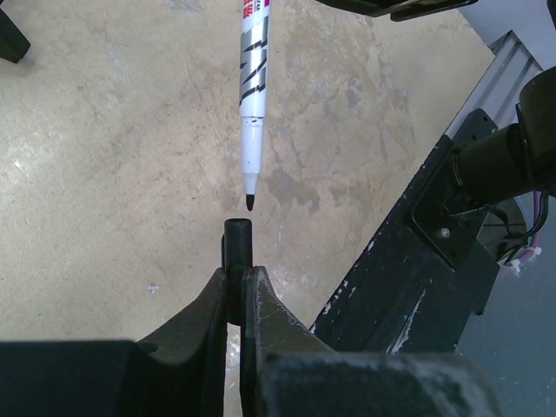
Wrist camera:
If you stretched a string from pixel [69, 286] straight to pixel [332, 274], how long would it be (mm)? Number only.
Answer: 180
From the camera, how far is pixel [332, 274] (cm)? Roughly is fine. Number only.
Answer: 29
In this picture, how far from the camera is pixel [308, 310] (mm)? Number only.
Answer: 269
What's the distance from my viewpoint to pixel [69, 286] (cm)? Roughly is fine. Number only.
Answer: 20
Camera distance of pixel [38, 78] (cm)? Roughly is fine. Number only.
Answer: 23
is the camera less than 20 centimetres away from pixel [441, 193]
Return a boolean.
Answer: false
